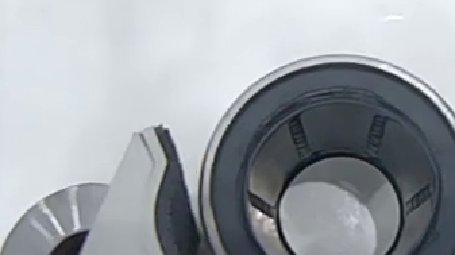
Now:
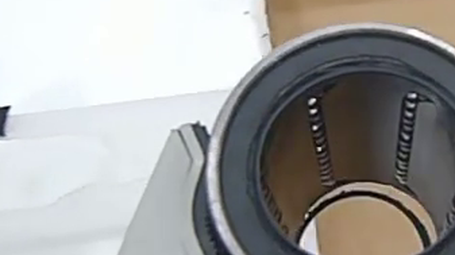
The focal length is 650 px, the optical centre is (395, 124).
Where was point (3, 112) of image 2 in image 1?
out of view
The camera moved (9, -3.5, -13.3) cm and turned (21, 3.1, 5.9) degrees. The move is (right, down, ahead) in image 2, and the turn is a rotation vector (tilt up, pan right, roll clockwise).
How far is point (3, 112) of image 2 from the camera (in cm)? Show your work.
Same point in image 1: out of view, so can't triangulate
Estimated depth ≈ 25.6 cm
